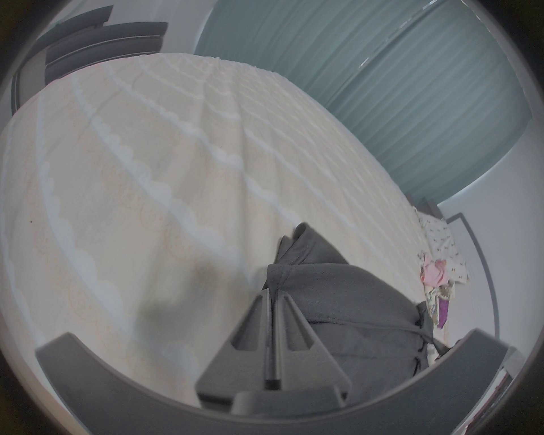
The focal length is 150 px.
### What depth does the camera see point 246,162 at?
16.5 centimetres

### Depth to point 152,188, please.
9.4 centimetres

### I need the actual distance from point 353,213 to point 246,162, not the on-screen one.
20.8 centimetres

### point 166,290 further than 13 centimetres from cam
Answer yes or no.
no

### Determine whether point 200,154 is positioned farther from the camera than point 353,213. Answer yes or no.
no

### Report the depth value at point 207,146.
14.2 centimetres

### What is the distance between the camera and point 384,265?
23.0 centimetres

